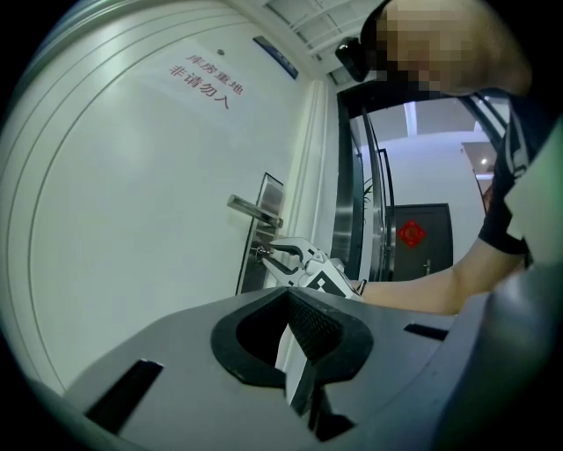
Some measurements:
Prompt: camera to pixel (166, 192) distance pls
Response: The distance from the camera to pixel (166, 192) is 182 mm.

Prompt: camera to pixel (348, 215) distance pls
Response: The distance from the camera to pixel (348, 215) is 549 mm.

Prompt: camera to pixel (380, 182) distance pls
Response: The distance from the camera to pixel (380, 182) is 540 mm.

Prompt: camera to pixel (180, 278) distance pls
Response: The distance from the camera to pixel (180, 278) is 194 mm.

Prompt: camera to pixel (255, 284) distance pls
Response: The distance from the camera to pixel (255, 284) is 299 mm.

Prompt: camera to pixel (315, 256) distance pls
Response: The distance from the camera to pixel (315, 256) is 216 mm.

